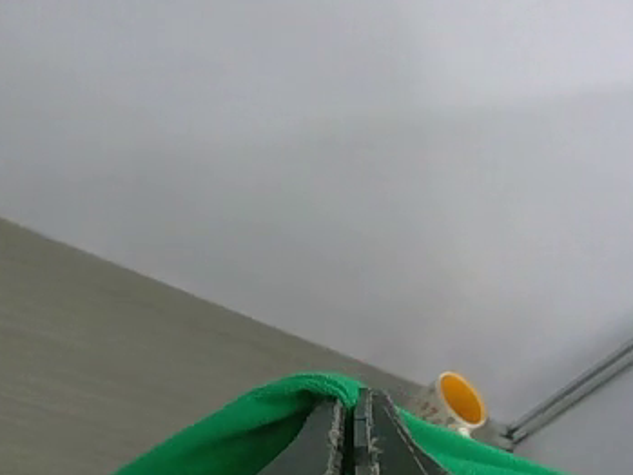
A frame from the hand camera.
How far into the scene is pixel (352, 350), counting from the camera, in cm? It's about 107.0 cm away.
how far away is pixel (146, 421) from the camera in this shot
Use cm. The camera is 77.7 cm from pixel (146, 421).
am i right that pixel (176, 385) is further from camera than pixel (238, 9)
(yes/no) yes
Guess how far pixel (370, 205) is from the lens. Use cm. Around 88.4 cm.
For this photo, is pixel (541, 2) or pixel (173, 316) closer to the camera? Pixel (541, 2), by the look of it.
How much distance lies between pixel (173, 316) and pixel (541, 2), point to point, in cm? Just about 56.0 cm.
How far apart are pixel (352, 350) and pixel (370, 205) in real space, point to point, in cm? It comes to 28.1 cm.
